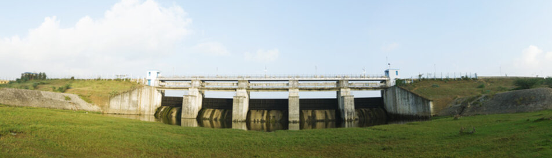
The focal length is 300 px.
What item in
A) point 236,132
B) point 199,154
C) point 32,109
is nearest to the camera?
point 199,154

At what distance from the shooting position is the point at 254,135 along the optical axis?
86.8ft

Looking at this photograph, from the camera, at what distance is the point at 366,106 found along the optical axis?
6311 centimetres

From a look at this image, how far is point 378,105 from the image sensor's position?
209 feet

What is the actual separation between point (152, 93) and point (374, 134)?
51674 millimetres

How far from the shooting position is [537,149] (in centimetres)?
1448

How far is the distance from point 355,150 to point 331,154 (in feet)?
6.34

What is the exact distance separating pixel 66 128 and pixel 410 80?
2329 inches

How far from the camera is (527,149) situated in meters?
14.9

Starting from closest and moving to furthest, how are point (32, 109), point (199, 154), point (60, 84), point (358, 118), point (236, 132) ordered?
point (199, 154)
point (236, 132)
point (32, 109)
point (358, 118)
point (60, 84)

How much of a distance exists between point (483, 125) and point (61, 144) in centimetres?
3050

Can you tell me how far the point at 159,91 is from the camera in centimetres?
6701

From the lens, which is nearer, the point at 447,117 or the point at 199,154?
the point at 199,154

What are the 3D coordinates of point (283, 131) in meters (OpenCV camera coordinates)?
(0.79, 5.44, 31.18)

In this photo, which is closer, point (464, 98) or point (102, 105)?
point (464, 98)

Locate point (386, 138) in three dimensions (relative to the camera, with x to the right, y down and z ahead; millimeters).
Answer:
(8573, 4606, 23584)

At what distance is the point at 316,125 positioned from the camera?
52.7 meters

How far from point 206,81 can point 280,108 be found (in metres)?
17.9

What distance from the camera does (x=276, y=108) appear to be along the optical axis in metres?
62.7

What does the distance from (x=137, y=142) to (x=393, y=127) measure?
24.3 metres

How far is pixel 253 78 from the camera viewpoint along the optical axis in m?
61.4

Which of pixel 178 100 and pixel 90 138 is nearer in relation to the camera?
pixel 90 138

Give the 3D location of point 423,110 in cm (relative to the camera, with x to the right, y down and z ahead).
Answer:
(2446, 522, 5037)
